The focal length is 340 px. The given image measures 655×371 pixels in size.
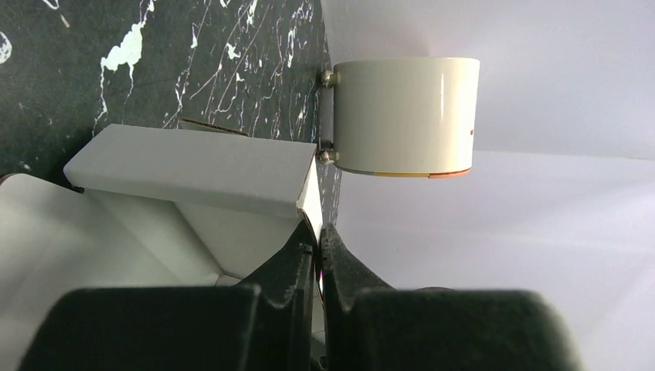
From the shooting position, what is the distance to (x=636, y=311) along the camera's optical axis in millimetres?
689

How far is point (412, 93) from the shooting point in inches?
18.50

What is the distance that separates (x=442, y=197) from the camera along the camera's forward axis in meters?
0.85

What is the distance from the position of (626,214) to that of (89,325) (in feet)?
3.42

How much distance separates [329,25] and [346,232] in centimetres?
49.0

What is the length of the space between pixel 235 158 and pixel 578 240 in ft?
2.98

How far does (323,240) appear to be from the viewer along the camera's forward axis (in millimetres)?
117

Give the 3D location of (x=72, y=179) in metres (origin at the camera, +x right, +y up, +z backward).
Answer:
(-0.084, 0.003, -0.111)

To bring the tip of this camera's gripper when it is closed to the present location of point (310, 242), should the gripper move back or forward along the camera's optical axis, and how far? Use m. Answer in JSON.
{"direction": "back", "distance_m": 0.033}

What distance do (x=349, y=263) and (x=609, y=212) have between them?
0.96m

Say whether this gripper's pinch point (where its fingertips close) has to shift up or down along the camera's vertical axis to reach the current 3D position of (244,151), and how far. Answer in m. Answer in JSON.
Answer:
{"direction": "up", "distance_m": 0.031}

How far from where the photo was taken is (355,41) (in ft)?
1.97

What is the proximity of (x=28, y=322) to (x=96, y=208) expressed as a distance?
41mm

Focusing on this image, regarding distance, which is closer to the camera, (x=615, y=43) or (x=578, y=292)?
(x=615, y=43)

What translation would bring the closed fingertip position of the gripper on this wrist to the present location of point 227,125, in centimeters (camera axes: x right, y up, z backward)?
(-6.1, 6.0, -7.7)

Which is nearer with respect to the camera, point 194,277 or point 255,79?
point 194,277

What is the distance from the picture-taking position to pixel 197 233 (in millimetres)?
174

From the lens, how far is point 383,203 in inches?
34.55

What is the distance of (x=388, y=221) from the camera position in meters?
0.86

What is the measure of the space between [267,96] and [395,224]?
623 millimetres

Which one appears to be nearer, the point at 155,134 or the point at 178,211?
the point at 155,134

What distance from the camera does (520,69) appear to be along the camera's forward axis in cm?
61.0

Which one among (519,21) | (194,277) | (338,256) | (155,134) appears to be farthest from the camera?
(519,21)

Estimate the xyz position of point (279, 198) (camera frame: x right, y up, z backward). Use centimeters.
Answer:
(-1.3, -0.3, -10.5)

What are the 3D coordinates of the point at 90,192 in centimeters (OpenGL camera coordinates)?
(-8.4, -0.1, -12.0)

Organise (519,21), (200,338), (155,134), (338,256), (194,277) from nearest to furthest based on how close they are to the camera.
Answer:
(200,338) → (338,256) → (155,134) → (194,277) → (519,21)

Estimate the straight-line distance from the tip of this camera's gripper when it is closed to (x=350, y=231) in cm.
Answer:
72.3
